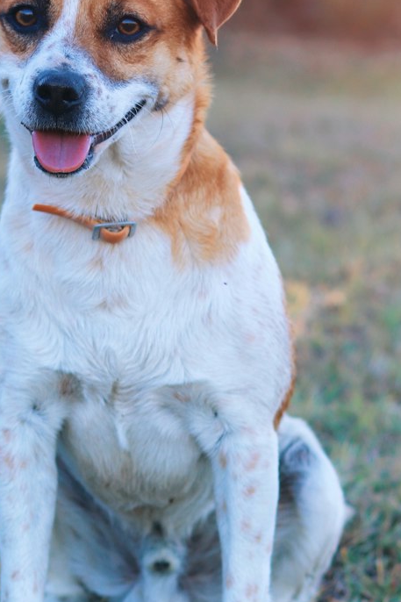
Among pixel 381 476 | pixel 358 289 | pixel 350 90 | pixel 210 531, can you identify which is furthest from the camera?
pixel 350 90

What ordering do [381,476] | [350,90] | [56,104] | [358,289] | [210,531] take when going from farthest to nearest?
[350,90]
[358,289]
[381,476]
[210,531]
[56,104]

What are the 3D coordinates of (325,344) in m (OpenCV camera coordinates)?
(0.56, 0.20, 5.02)

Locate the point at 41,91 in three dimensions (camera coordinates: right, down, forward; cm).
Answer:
(-36, -47, 247)

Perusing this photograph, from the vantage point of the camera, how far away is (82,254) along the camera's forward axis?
101 inches

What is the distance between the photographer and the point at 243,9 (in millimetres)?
17070

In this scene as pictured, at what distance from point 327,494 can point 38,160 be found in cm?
117

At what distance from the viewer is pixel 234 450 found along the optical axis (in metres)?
2.58

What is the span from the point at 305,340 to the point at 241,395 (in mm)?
2529

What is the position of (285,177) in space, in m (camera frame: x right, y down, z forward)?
(0.60, -0.87, 7.87)

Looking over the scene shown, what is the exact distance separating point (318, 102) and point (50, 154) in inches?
372

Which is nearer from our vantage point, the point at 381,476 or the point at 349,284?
the point at 381,476

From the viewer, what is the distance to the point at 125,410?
2.54m

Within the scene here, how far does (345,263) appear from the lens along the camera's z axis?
6.09 metres

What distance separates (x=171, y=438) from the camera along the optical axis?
261cm

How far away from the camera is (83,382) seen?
2.53m

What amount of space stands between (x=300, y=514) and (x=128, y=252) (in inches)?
35.0

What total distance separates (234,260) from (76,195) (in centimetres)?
41

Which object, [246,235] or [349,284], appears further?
[349,284]

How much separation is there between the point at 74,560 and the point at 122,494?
1.26ft

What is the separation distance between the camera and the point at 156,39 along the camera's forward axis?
8.70 ft

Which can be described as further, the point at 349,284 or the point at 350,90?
the point at 350,90

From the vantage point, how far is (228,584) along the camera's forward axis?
2.63m
